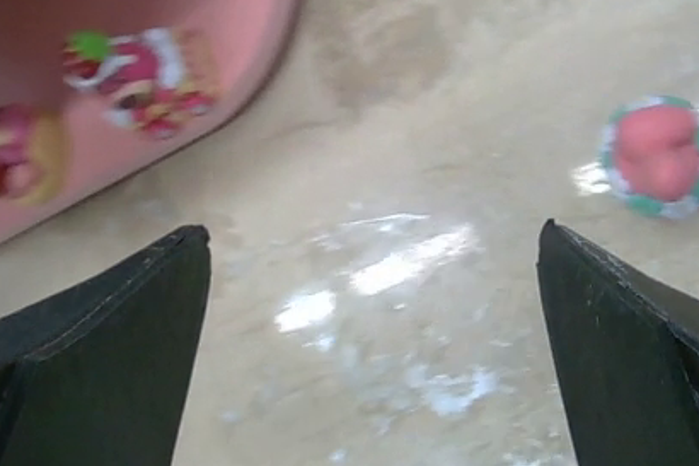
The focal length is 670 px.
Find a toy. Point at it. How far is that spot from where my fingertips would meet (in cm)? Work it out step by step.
Where the fingertips would meet: at (370, 243), depth ≈ 14.9 cm
Toy: at (664, 161), depth ≈ 21.2 cm
Forward = object depth − fingertip depth = 21.2 − 14.9 = 6.3 cm
Right of the fingertips ≈ 9.3 cm
Down from the fingertips ≈ -1.8 cm
Total distance = √(forward² + right² + down²) = √(6.3² + 9.3² + (-1.8)²) = 11.4 cm
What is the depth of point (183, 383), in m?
0.131
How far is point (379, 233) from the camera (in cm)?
32.8
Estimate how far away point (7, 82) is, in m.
0.447
